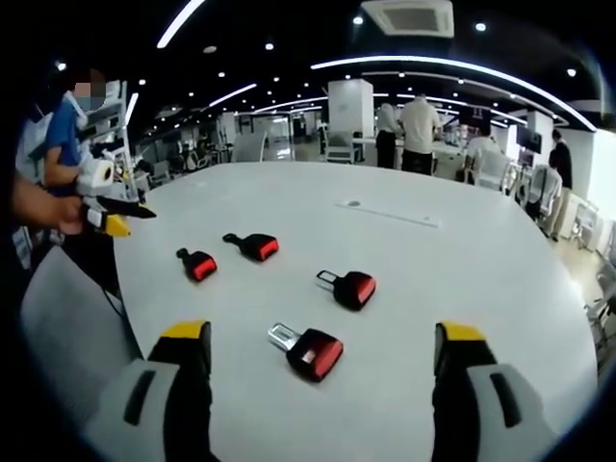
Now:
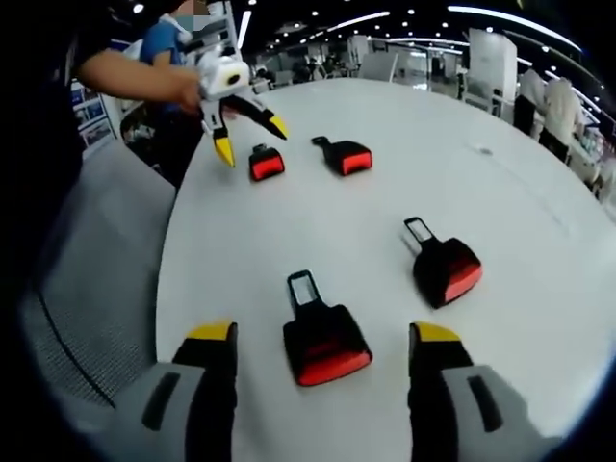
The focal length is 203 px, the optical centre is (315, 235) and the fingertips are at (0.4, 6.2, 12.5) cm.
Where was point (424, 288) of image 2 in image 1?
[345, 303]
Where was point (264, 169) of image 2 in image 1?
[202, 271]
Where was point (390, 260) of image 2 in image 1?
[318, 299]
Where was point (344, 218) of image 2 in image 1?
[277, 287]
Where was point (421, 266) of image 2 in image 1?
[338, 293]
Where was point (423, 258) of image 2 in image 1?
[338, 289]
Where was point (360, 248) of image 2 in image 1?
[297, 300]
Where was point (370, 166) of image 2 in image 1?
[277, 248]
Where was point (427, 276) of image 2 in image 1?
[345, 297]
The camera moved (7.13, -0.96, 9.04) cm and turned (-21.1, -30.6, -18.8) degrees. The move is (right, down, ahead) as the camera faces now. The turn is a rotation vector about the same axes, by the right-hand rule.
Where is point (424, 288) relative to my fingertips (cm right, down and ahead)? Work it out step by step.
In image 1: (345, 303)
Lens distortion: too large to triangulate
Estimated depth ≈ 14.3 cm
Right of the camera ≈ 8.8 cm
Down from the camera ≈ 4.3 cm
Offset = (right, down, depth) − fingertips = (8.8, 4.3, 14.3) − (0.4, 6.2, 12.5) = (8.4, -1.9, 1.8) cm
Would the fingertips close on that exact spot? no
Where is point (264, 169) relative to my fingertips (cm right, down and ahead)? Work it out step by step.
In image 1: (202, 271)
Lens distortion: too large to triangulate
Estimated depth ≈ 27.5 cm
Right of the camera ≈ -7.4 cm
Down from the camera ≈ -9.4 cm
Offset = (right, down, depth) − fingertips = (-7.4, -9.4, 27.5) − (0.4, 6.2, 12.5) = (-7.8, -15.6, 15.0) cm
Would the fingertips close on that exact spot? no
